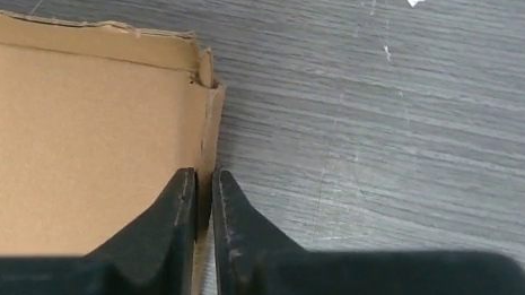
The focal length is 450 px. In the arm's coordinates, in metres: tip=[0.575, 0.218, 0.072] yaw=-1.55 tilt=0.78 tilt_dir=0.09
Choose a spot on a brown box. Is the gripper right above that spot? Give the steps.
Brown box: pixel (14, 135)
Where the gripper would land: (209, 154)
Gap right in the picture ≈ -0.092 m
Gap up in the picture ≈ 0.007 m
Picture right, in the arm's axes = (cos(yaw), sin(yaw)) = (cos(-1.55), sin(-1.55)) = (0.021, -1.000)
Picture up, in the arm's axes = (-sin(yaw), cos(yaw)) = (1.000, 0.021)
Move = gap right × picture right + gap up × picture up = -0.092 × (0.021, -1.000) + 0.007 × (1.000, 0.021) = (0.005, 0.092) m
New position = tip + move = (0.575, 0.218) + (0.005, 0.092) = (0.580, 0.310) m
Length of the move = √(0.005² + 0.092²) = 0.092 m
Lined up (within 0.02 m)? 0.092 ≥ 0.02, so no
